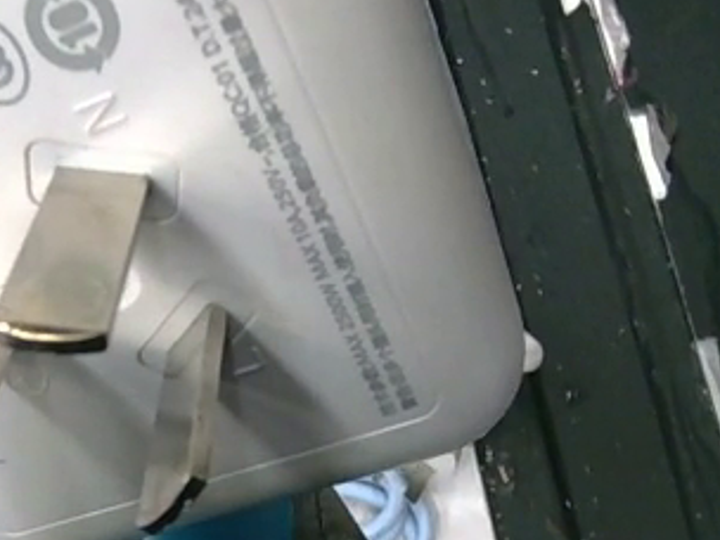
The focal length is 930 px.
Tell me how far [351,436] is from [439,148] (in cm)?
2.4

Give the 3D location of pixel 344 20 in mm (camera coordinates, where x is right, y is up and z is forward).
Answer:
(-1, 15, 57)

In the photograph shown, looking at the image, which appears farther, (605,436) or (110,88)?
(605,436)

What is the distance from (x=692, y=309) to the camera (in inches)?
14.51

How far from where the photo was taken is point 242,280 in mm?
65

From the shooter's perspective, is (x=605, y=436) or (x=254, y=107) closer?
(x=254, y=107)

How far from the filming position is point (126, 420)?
70mm

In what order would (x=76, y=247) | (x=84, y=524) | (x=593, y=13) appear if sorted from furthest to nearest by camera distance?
(x=593, y=13)
(x=84, y=524)
(x=76, y=247)

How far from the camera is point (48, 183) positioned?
0.197 ft

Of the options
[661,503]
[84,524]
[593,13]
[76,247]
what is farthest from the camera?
[593,13]

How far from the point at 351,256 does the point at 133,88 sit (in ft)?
0.060

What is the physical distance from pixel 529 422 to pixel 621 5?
0.577 ft

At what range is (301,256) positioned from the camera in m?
0.064

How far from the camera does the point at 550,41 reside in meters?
0.410

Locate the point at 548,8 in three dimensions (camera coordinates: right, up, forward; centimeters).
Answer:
(7.8, 10.9, 41.4)

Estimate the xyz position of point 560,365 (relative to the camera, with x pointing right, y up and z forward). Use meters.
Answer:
(0.079, -0.039, 0.375)

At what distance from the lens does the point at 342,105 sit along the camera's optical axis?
0.195 feet

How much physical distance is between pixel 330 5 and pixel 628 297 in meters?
0.338

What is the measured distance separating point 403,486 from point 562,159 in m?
0.149

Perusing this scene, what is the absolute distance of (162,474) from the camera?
0.196 ft

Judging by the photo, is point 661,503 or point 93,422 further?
point 661,503

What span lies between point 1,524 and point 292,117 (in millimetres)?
45

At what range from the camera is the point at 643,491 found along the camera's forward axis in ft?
1.169
